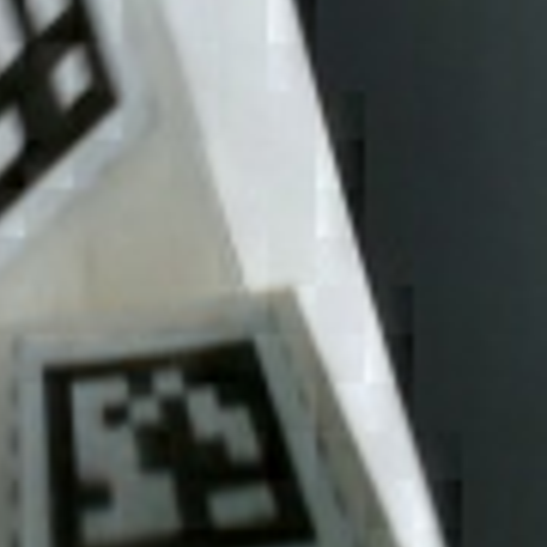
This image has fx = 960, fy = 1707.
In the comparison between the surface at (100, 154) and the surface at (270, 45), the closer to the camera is the surface at (100, 154).
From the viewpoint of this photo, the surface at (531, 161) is eight inches away.
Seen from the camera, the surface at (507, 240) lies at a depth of nine inches.
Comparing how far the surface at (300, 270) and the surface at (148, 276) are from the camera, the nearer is the surface at (148, 276).
